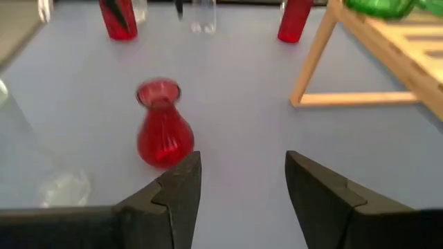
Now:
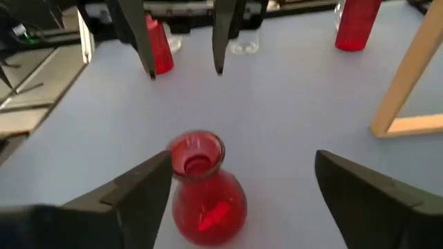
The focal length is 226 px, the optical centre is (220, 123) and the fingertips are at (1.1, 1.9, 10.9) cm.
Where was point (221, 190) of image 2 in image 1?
[176, 124]
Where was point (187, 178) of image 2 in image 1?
[152, 108]
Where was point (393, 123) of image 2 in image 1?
[303, 97]
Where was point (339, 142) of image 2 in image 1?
[267, 108]
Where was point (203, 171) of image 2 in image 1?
[164, 104]
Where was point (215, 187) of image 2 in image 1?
[172, 120]
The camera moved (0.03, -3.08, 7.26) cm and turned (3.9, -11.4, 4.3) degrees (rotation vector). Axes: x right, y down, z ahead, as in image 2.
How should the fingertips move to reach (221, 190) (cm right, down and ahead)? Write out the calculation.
In image 1: (176, 124)
Lens distortion: small
Without the rotation = (176, 124) rotated by (-3.9, 11.4, -4.3) degrees = (222, 141)
Disparity in y = 141 - 190 = -49 px
Pixels from centre = 141 - 123 = 18 px
Depth = (focal length * move down - pixels from centre * move ahead) / disparity = (226 * (-3.08) - 18 * 7.26) / (-49) = (-696.08 - 130.68) / (-49) = -826.76 / (-49) = 16.9 cm
Right of the camera = (x - centre x) * depth / focal length = (221 - 220) * 16.9 / 226 = 0.1 cm
Down from the camera = (y - centre y) * depth / focal length = (190 - 123) * 16.9 / 226 = 5.0 cm
From the fingertips = (right, down, depth) - fingertips = (0.1, 5.0, 16.9) - (1.1, 1.9, 10.9) = (-1.0, 3.1, 6.0) cm
Between the fingers? no
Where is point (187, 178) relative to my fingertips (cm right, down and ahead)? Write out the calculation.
In image 1: (152, 108)
Lens distortion: small
Without the rotation = (152, 108) rotated by (-3.9, 11.4, -4.3) degrees = (199, 127)
Disparity in y = 127 - 178 = -51 px
Pixels from centre = 127 - 123 = 4 px
Depth = (focal length * move down - pixels from centre * move ahead) / disparity = (226 * (-3.08) - 4 * 7.26) / (-51) = (-696.08 - 29.04) / (-51) = -725.12 / (-51) = 14.2 cm
Right of the camera = (x - centre x) * depth / focal length = (187 - 220) * 14.2 / 226 = -2.1 cm
Down from the camera = (y - centre y) * depth / focal length = (178 - 123) * 14.2 / 226 = 3.5 cm
From the fingertips = (right, down, depth) - fingertips = (-2.1, 3.5, 14.2) - (1.1, 1.9, 10.9) = (-3.2, 1.6, 3.3) cm
Between the fingers? no
